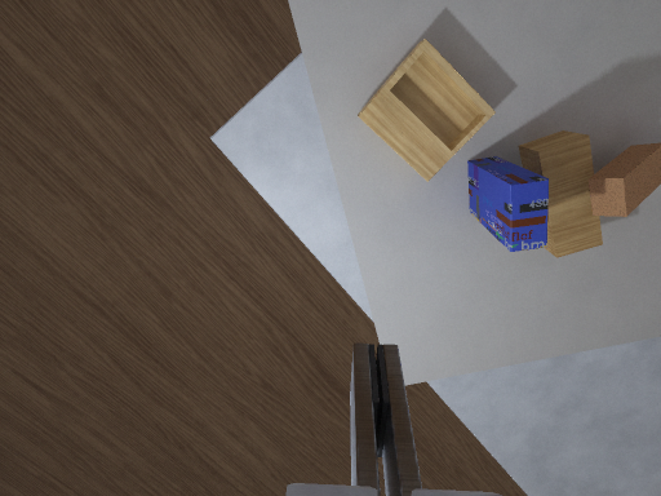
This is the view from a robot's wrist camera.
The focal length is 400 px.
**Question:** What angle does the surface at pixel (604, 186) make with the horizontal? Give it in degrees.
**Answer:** approximately 53 deg

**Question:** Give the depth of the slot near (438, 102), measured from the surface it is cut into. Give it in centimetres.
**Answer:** approximately 2.6 centimetres

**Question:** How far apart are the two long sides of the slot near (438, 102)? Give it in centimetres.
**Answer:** approximately 5.1 centimetres

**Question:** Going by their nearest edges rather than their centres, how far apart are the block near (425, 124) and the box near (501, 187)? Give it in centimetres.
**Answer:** approximately 2.7 centimetres

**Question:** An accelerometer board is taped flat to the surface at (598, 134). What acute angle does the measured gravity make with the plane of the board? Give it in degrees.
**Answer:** approximately 90 deg

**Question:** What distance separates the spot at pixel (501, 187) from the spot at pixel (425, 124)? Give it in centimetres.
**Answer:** approximately 12.8 centimetres

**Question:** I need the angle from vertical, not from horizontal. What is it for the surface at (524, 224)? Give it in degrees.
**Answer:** approximately 90 deg

